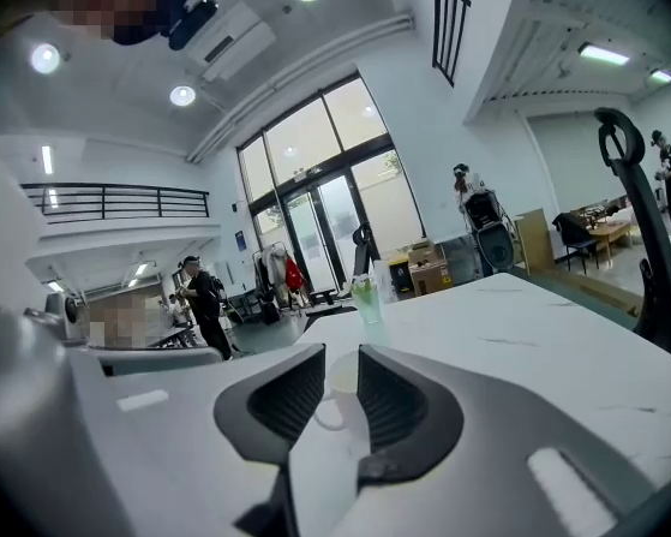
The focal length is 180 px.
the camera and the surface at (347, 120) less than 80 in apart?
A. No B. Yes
A. No
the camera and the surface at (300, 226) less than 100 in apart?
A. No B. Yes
A. No
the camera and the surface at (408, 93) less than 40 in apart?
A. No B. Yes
A. No
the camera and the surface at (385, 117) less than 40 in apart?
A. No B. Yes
A. No
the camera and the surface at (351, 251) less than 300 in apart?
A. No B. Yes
B. Yes
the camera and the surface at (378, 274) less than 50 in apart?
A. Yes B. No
B. No
